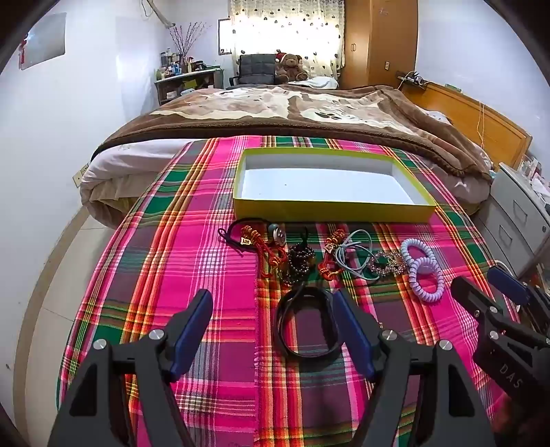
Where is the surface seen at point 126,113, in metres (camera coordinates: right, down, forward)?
(-1.306, -1.110, 1.326)

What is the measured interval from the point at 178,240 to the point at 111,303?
0.353ft

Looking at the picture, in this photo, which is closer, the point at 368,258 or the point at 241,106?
the point at 368,258

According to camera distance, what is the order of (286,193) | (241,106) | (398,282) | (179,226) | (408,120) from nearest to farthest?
(398,282), (179,226), (286,193), (241,106), (408,120)

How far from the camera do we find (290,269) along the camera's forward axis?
194 millimetres

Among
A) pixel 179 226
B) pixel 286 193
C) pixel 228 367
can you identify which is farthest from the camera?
pixel 286 193

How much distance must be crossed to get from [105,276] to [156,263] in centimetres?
7.2

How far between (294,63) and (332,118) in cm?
179.1

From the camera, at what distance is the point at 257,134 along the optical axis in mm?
557

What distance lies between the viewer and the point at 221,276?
197 mm

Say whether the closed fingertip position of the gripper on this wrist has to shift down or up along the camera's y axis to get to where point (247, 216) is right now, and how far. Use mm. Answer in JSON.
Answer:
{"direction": "up", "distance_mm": 58}

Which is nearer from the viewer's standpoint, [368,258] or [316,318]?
[316,318]

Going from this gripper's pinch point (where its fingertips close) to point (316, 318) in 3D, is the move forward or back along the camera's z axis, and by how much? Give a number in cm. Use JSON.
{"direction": "forward", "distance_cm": 3.9}

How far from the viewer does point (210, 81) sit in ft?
6.25

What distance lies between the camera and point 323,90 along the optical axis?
1.52 metres

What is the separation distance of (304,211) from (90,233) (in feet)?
4.29

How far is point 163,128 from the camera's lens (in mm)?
553

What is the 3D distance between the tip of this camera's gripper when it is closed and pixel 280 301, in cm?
4.1

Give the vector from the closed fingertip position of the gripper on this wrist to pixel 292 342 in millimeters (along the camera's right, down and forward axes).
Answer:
(17, 50, 24)

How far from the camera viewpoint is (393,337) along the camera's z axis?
0.221ft

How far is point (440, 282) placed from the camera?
6.94 inches

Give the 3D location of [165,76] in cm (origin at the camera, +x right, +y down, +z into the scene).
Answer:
(-121.5, -184.1, 167.5)

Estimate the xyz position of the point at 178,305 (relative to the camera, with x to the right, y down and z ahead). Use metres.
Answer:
(-0.085, 0.063, 0.173)

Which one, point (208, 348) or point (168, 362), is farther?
point (208, 348)

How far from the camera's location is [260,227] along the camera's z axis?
0.24 meters

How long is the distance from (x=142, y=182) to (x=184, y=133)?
20.4cm

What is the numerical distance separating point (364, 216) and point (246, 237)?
0.471 feet
